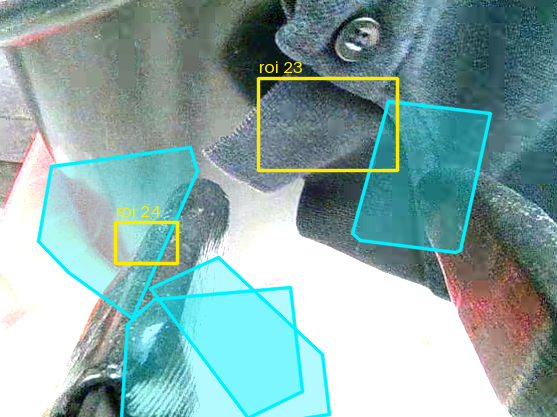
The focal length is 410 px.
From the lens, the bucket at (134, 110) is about 6.9 inches away.
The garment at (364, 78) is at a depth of 3.7 inches.
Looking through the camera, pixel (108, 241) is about 11.6 inches away.
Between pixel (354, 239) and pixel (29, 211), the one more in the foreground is pixel (354, 239).
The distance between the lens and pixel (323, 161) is 4.9 inches.
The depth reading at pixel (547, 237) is 2.7 inches.
